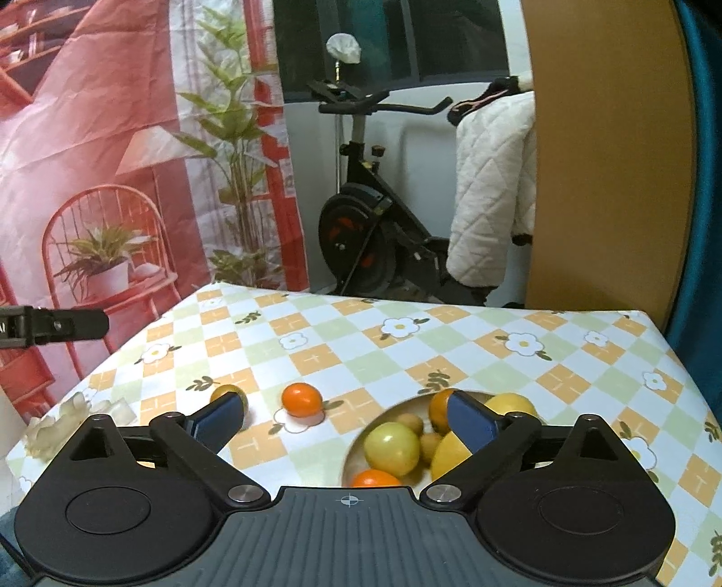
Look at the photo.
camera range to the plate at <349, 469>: 10 in
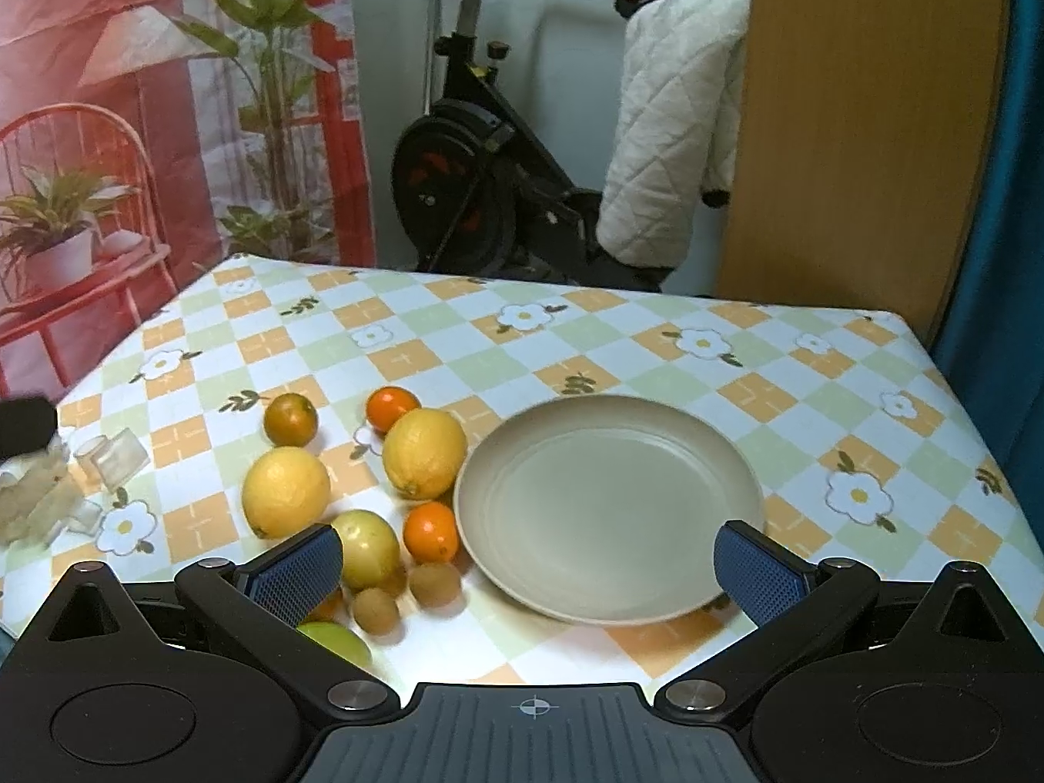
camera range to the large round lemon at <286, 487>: 13 in
